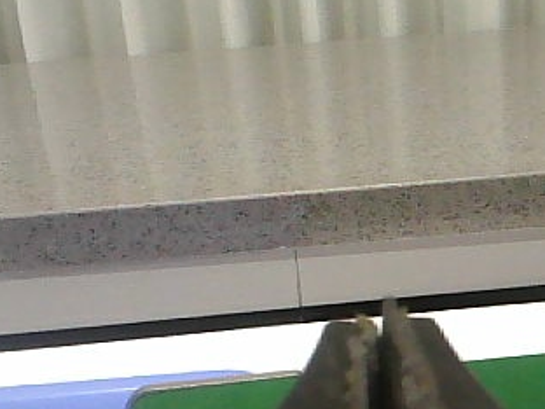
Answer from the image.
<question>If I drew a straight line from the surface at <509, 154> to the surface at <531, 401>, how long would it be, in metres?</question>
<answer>0.267 m</answer>
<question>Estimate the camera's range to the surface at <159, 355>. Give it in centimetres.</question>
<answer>57.2 cm</answer>
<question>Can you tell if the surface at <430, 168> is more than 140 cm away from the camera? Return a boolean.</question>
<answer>false</answer>
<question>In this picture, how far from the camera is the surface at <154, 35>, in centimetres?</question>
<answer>110.1 cm</answer>
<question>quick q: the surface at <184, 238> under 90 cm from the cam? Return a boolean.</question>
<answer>true</answer>
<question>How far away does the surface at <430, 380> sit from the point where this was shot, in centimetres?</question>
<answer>9.8 cm</answer>
